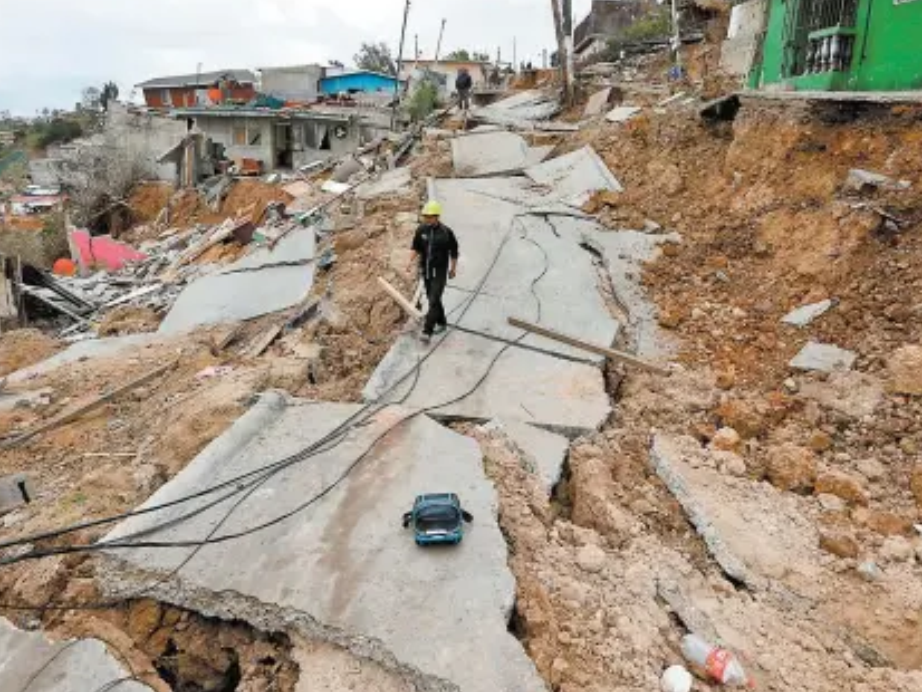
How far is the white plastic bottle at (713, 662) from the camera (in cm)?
285.7
